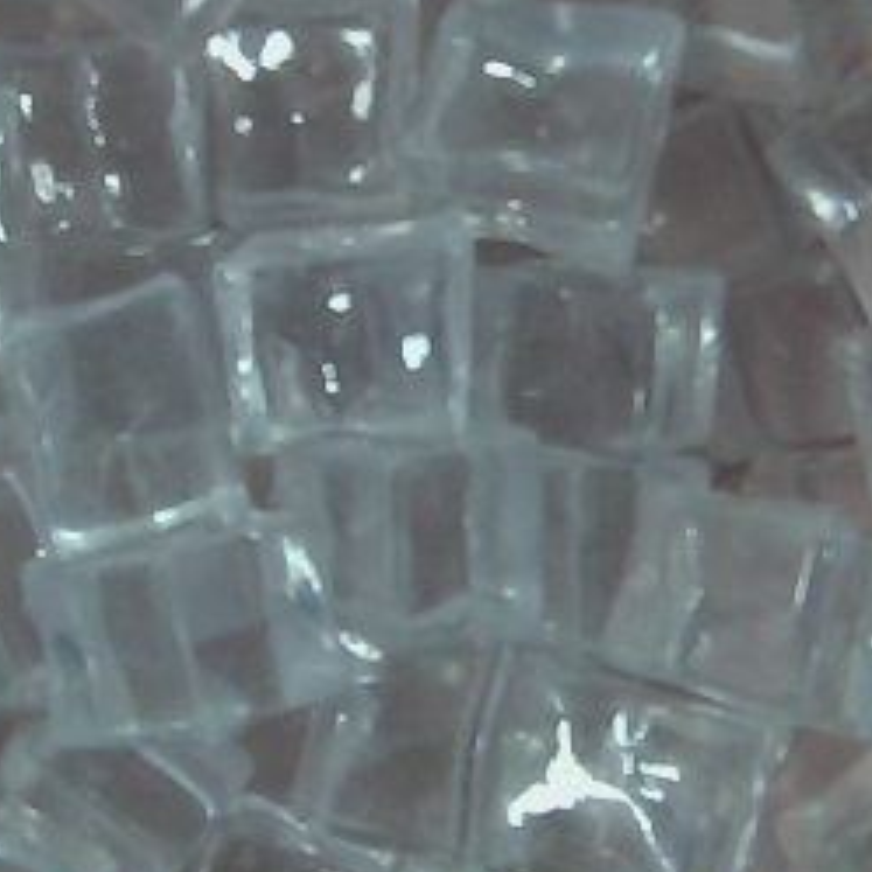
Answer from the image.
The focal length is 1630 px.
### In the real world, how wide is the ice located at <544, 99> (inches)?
1.1

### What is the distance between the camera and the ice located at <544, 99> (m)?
0.188

